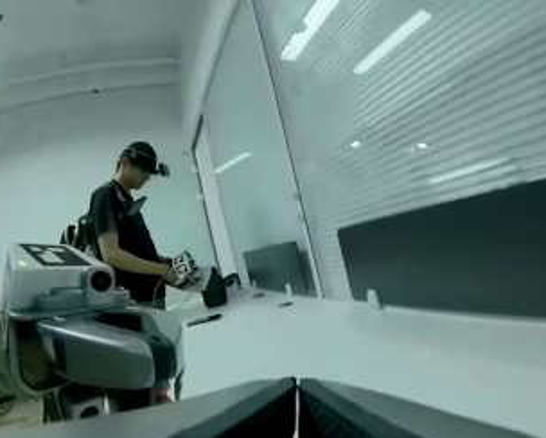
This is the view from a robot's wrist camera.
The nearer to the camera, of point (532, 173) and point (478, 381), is point (478, 381).
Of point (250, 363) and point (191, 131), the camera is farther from point (191, 131).
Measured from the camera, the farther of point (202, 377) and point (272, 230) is point (272, 230).
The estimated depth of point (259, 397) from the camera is 8.1 centimeters.
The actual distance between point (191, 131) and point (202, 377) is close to 203.4 centimeters.
